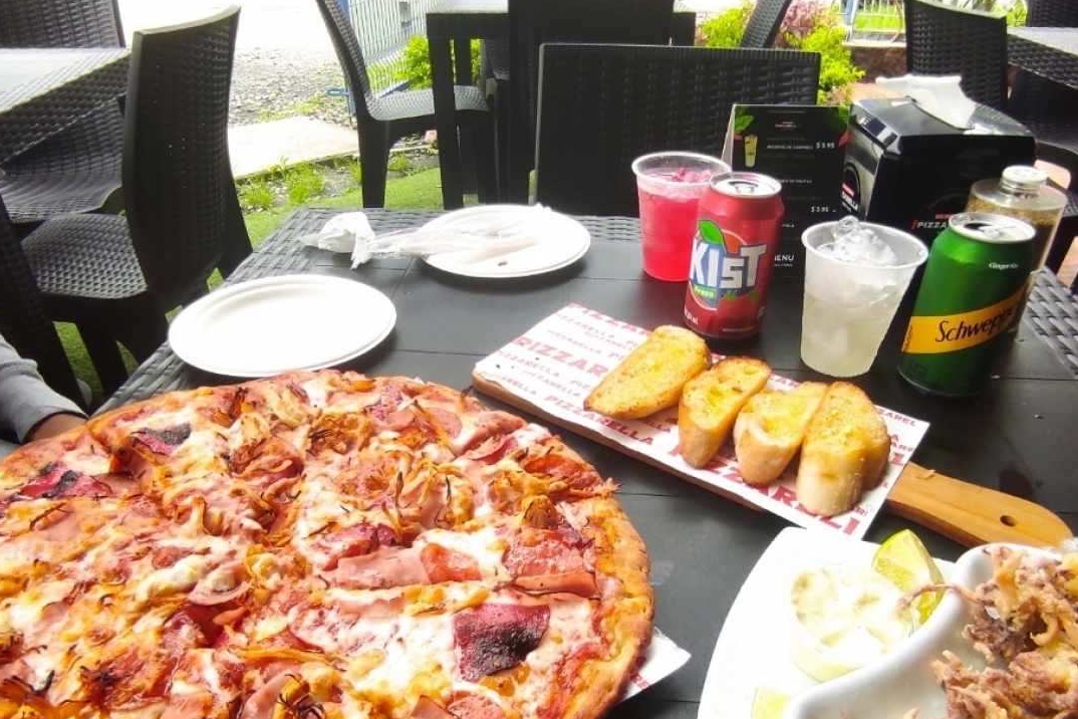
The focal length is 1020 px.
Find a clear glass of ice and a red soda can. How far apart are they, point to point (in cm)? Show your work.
Clear glass of ice: at (852, 292), depth ≈ 67.8 cm
Red soda can: at (733, 255), depth ≈ 70.5 cm
Gap in the image plane ≈ 8.1 cm
Depth gap = 70.5 - 67.8 = 2.7 cm
Distance = sqrt(gap in the image plane^2 + depth gap^2) = sqrt(8.1^2 + 2.7^2) = 8.5 cm
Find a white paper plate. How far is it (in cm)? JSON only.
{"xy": [280, 324], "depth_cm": 75.7}
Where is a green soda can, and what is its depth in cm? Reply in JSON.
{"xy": [967, 302], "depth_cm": 64.2}
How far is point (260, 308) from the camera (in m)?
0.77
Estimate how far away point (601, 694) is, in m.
0.49
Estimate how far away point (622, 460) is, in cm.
65.0
